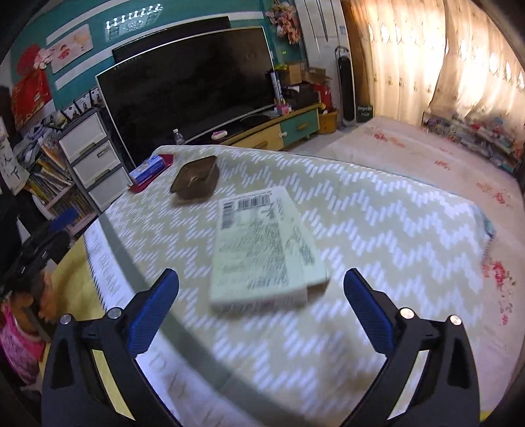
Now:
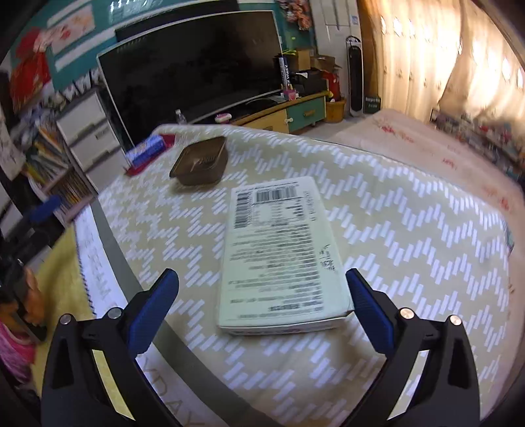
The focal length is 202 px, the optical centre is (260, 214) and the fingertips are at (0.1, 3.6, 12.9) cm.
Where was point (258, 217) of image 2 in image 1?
[240, 220]
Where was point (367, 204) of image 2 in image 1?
[333, 205]
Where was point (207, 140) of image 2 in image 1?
[201, 159]
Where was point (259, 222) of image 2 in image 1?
[240, 224]
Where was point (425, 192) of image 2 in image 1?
[386, 190]
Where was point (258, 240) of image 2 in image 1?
[239, 238]
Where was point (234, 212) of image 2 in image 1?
[221, 217]
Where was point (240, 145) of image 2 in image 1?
[229, 162]
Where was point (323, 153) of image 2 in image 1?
[297, 165]
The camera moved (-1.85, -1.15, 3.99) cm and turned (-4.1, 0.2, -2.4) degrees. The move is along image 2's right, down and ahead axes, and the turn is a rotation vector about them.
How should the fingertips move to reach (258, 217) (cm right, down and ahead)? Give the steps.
Same point in image 1: (240, 220)
Lens distortion: small
Corrected for the turn = (240, 220) rotated by (4.1, -0.2, 2.4) degrees = (239, 205)
Parallax in x = 239 - 258 = -19 px
Pixels from centre = 239 - 260 = -21 px
Depth = (focal length * move right - pixels from centre * move ahead) / parallax = (202 * (-1.85) - (-21) * 3.99) / (-19) = (-373.7 - (-83.79)) / (-19) = -289.91 / (-19) = 15.3 cm
Right of the camera = (x - centre x) * depth / focal length = (258 - 260) * 15.3 / 202 = -0.2 cm
Down from the camera = (y - centre y) * depth / focal length = (217 - 214) * 15.3 / 202 = 0.2 cm
From the fingertips = (right, down, depth) - fingertips = (-0.2, 0.2, 15.3) - (0.1, 3.6, 12.9) = (-0.3, -3.4, 2.4) cm
Between the fingers? no
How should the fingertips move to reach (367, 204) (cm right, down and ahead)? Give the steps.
Same point in image 1: (333, 205)
Lens distortion: too large to triangulate
Depth by eye: about 16.5 cm
Right of the camera: about 9.7 cm
Down from the camera: about -1.0 cm
From the fingertips = (right, down, depth) - fingertips = (9.7, -1.0, 16.5) - (0.1, 3.6, 12.9) = (9.6, -4.6, 3.6) cm
Between the fingers? no
